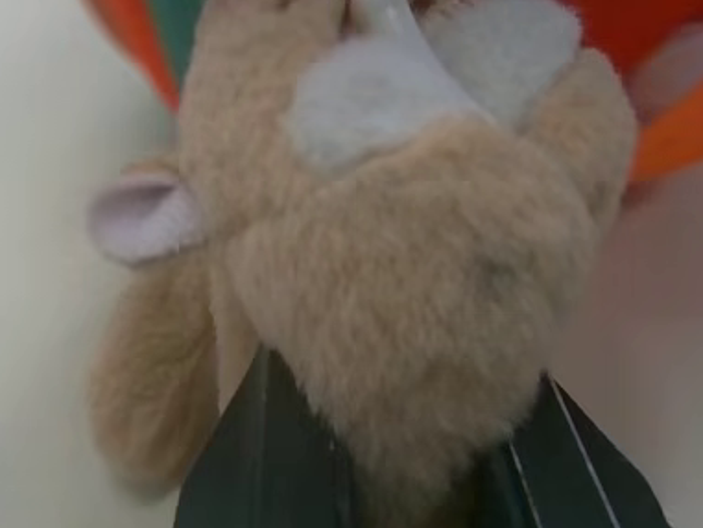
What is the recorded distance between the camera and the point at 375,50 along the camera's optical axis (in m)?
0.079

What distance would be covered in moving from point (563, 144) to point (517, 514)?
0.129 ft

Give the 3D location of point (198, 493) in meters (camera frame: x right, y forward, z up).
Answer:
(-0.013, 0.062, -0.020)

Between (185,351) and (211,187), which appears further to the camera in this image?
(185,351)

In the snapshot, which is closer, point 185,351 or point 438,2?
point 438,2

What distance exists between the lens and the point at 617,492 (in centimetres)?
6.4

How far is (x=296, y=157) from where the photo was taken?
0.073 meters

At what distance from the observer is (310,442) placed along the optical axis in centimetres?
6.2

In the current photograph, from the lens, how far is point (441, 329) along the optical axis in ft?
0.207

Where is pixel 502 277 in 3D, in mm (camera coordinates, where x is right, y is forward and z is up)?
(13, 65, -1)

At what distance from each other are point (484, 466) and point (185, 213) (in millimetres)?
47

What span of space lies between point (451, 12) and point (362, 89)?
0.81 inches

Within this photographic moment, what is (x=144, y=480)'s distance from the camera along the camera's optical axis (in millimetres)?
135

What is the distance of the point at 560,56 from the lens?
88 mm

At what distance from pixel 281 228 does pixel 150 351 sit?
0.074m

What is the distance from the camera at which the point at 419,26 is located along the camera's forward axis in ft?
0.283

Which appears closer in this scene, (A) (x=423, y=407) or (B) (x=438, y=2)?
(A) (x=423, y=407)

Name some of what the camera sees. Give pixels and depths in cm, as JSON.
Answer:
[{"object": "plush cat charm", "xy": [399, 196], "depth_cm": 6.6}]
